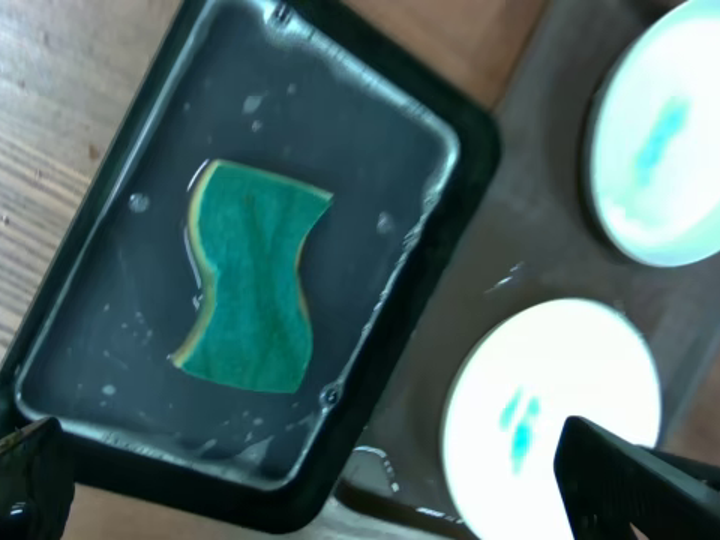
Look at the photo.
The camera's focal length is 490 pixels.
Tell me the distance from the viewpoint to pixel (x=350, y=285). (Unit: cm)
The range from the camera to pixel (x=350, y=285) is 30 centimeters.
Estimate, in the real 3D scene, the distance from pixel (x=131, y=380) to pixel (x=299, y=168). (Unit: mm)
Going straight from pixel (x=131, y=380) to pixel (x=299, y=168) covers 152 millimeters.
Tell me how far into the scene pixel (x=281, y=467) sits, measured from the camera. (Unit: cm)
The camera sees pixel (x=281, y=467) at a depth of 30 centimeters.
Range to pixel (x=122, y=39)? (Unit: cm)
Pixel (x=122, y=39) has a depth from the camera of 23 centimeters.
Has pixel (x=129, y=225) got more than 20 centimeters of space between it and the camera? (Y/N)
Y
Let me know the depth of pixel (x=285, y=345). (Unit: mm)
Pixel (x=285, y=345) lies at roughly 267 millimeters from the camera.
